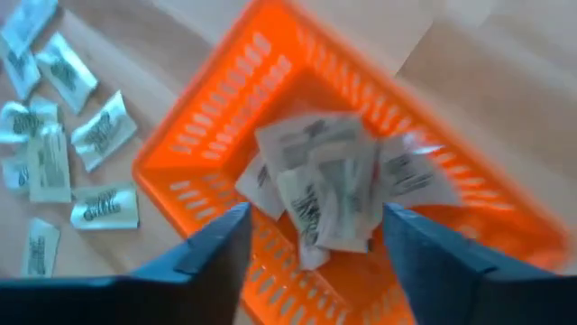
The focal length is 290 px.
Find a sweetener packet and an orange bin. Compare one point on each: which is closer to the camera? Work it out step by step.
Sweetener packet: at (105, 210), depth ≈ 22.5 cm
Orange bin: at (281, 71), depth ≈ 16.9 cm
Depths: 16.9 < 22.5
Closer to the camera: orange bin
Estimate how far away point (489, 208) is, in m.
0.119
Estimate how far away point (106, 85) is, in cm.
22.8
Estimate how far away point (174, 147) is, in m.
0.154
